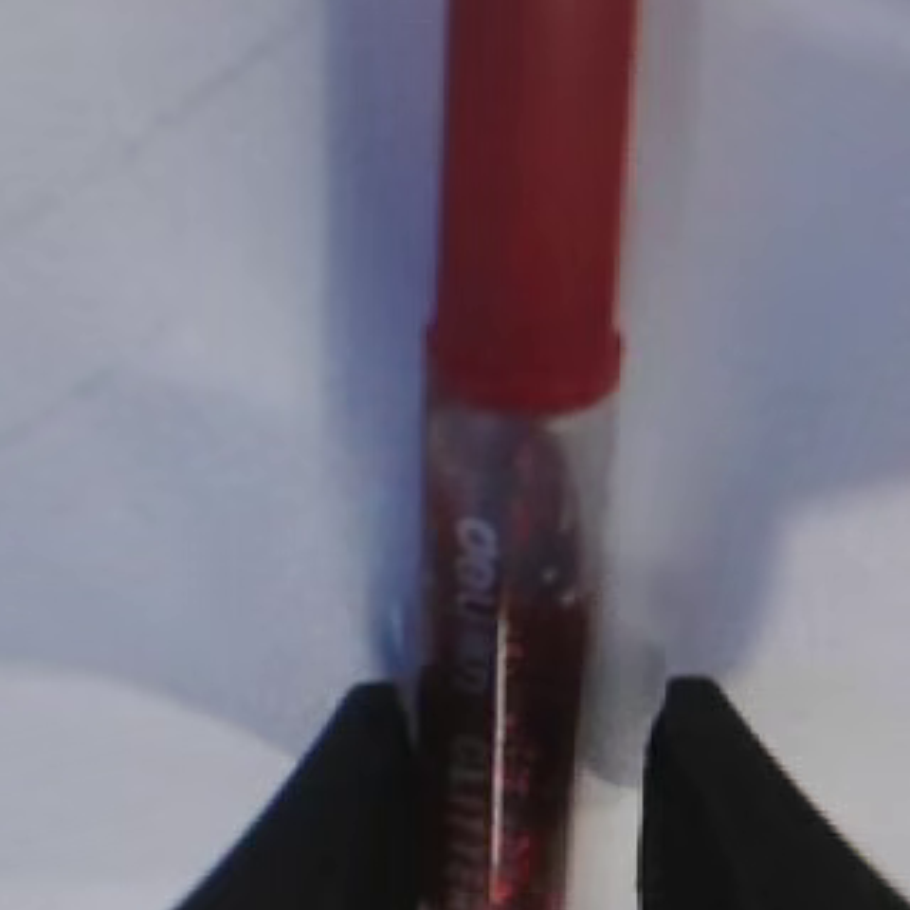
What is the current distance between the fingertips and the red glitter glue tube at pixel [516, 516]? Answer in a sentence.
The separation between the fingertips and the red glitter glue tube at pixel [516, 516] measures 0.027 meters.
